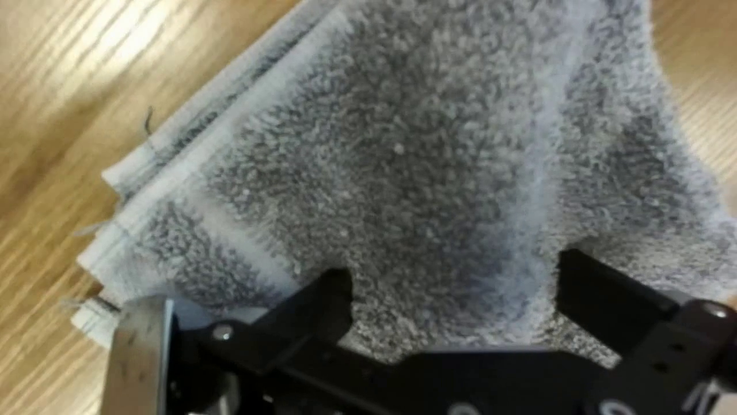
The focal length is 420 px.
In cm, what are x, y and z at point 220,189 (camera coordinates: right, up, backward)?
(-4.4, 0.6, -12.6)

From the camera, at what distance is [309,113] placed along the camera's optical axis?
0.125 m

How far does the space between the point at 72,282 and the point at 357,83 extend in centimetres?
10.8

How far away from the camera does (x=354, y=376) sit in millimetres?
82

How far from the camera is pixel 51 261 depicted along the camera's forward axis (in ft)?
0.423

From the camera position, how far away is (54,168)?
12.1cm

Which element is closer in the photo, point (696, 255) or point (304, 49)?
point (304, 49)

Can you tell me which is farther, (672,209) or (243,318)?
(672,209)

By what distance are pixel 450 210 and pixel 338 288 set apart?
0.144ft

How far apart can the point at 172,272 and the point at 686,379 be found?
0.131 meters

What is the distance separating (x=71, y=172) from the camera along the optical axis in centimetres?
12.2

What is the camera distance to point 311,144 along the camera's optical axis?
128mm

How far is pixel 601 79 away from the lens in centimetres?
13.2

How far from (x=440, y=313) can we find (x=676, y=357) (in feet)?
0.252

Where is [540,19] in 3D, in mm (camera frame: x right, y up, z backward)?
(49, 54, -120)

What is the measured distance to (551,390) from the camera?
0.084m

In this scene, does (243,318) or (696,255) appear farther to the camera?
(696,255)

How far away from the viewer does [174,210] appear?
0.124 meters

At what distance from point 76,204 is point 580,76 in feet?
0.516

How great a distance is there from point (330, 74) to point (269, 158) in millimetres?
30

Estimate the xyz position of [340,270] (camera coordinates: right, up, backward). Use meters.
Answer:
(-0.009, -0.020, -0.141)
